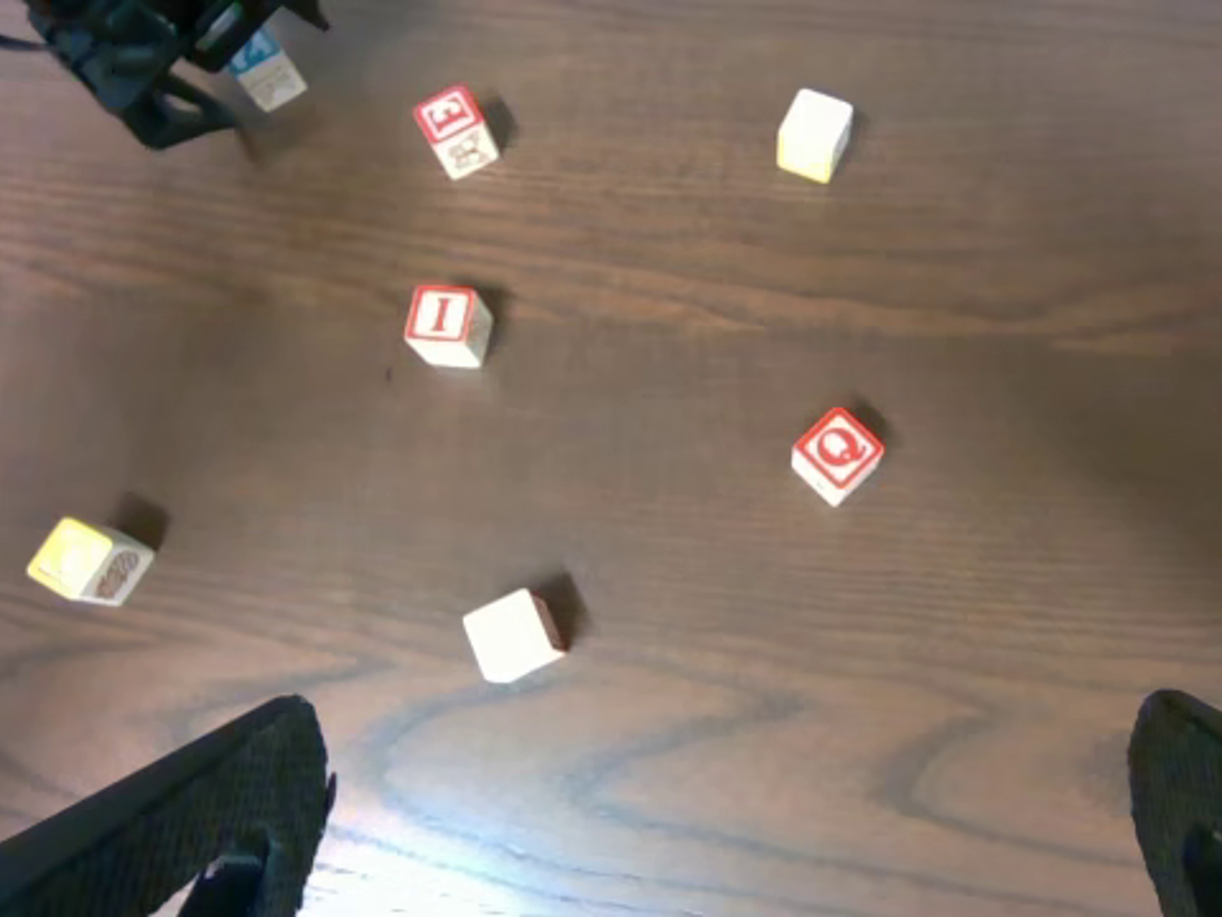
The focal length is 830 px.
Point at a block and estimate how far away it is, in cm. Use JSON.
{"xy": [838, 449], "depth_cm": 37.3}
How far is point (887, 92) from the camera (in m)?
0.462
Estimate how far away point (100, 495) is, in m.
0.419
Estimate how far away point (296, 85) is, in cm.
47.7
